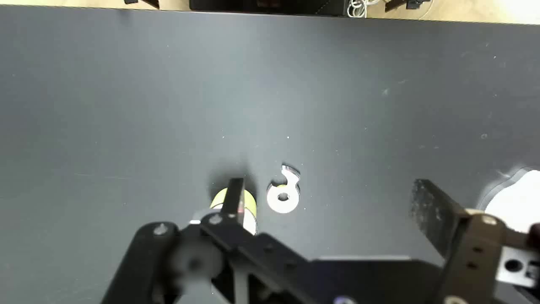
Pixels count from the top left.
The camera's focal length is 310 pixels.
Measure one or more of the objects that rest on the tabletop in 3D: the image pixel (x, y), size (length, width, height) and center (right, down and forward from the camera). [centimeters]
- white hook-shaped object: [282, 199]; [9.3, 5.9, 1.7]; [2.5, 7.0, 59.8] cm

